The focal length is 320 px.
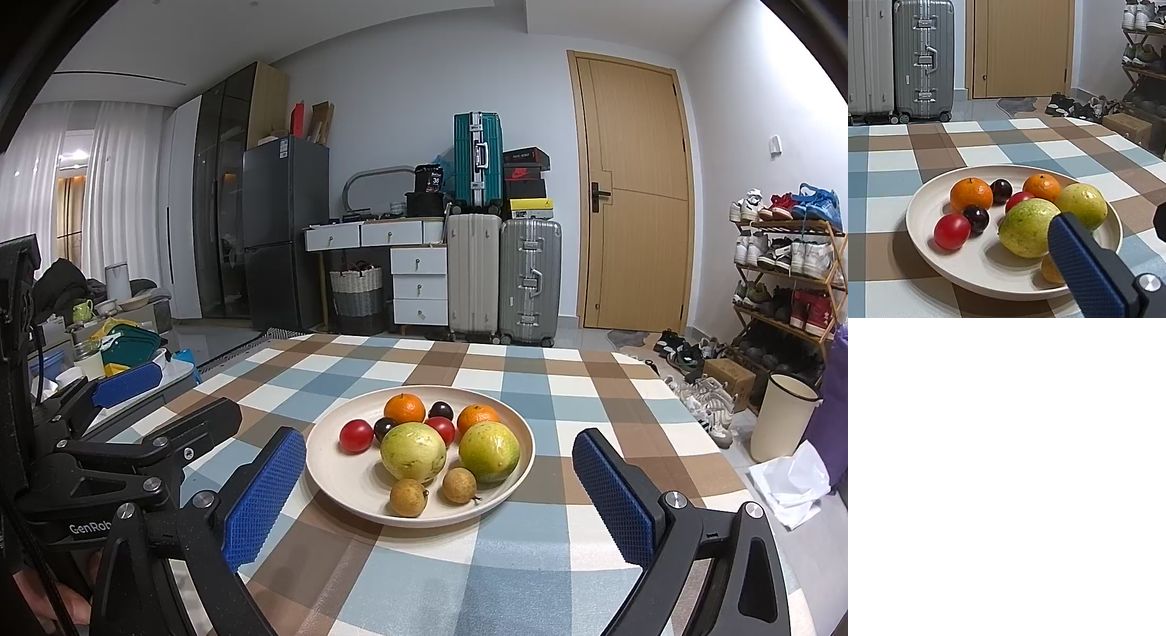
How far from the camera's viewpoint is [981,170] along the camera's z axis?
46.3cm

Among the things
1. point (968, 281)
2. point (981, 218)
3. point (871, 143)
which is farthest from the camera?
point (871, 143)

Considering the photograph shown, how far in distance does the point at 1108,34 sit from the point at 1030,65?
3.042 ft

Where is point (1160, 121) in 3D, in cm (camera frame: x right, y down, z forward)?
(102.0, -20.1, 195.2)

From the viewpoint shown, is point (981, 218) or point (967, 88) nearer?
point (981, 218)

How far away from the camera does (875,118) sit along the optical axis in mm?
2184

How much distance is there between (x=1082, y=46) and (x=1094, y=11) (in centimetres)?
45.0

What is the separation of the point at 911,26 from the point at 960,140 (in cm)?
168.2

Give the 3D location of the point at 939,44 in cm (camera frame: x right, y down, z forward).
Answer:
(-45.2, -79.0, 210.5)

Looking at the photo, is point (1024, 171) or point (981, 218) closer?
point (981, 218)

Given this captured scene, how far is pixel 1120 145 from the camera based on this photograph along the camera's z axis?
0.695 metres

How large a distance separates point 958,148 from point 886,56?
1.743 m

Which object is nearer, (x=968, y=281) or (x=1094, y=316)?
(x=1094, y=316)

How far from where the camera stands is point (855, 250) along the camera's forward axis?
31.5 centimetres

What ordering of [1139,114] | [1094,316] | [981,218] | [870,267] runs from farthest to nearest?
[1139,114], [981,218], [870,267], [1094,316]

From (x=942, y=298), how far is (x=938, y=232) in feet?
0.246

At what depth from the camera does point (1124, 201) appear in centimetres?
48.1

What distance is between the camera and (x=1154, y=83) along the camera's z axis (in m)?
2.218

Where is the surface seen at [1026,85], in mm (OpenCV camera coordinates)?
(224, -778, 3475)

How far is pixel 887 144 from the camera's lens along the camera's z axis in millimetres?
581

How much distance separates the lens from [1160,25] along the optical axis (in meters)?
1.791

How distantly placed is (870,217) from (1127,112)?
221.4 centimetres

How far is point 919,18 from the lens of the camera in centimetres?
197.6
